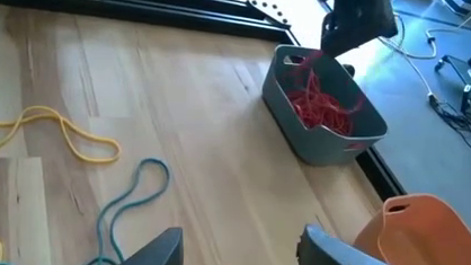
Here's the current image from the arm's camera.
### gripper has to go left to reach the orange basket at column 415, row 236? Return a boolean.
false

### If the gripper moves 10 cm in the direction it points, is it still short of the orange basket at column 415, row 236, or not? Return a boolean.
true

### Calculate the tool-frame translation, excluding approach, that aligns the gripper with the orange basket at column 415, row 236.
right 20.7 cm; down 13.8 cm

